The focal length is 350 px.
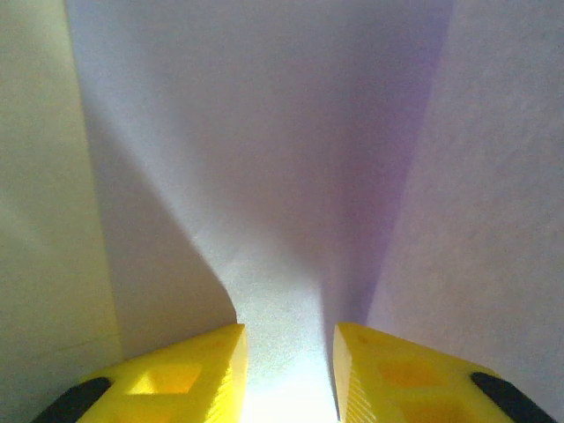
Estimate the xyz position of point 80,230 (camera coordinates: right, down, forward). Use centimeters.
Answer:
(-3.2, 0.3, 5.4)

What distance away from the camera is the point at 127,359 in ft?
0.23

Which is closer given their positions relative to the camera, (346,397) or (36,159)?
(36,159)

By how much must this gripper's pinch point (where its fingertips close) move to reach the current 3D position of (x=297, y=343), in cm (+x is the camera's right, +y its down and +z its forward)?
(0.3, 0.9, 2.1)

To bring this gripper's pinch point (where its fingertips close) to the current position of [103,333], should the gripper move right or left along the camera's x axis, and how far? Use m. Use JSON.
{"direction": "left", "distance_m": 0.035}

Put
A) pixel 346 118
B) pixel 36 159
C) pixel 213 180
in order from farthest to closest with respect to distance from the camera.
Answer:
1. pixel 346 118
2. pixel 213 180
3. pixel 36 159

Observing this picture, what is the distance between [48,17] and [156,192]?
0.093 feet

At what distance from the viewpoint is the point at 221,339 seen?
3.14 inches

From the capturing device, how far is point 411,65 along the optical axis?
0.10 meters

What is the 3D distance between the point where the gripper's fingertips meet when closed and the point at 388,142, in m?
0.07

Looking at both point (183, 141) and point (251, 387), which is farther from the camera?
point (251, 387)

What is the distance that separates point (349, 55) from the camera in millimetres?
81

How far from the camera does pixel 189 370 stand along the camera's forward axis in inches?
2.79

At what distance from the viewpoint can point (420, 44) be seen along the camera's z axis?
9.9 centimetres

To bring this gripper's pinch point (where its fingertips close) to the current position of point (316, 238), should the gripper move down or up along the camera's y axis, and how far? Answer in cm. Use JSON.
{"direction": "up", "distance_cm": 2.7}

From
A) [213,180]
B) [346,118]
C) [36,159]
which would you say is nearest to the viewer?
[36,159]

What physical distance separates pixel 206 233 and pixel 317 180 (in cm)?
3.3

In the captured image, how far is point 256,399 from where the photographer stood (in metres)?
0.11

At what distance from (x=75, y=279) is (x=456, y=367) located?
0.07 meters

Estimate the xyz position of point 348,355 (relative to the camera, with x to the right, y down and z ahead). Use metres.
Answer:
(0.014, 0.031, 0.074)

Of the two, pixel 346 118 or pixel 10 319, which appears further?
pixel 346 118

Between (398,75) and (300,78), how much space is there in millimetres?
40

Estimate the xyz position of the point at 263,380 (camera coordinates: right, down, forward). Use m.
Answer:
(-0.006, 0.053, 0.108)

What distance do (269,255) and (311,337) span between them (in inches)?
1.86

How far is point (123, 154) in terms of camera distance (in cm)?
5.4

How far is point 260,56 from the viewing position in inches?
2.55

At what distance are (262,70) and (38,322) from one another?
0.191ft
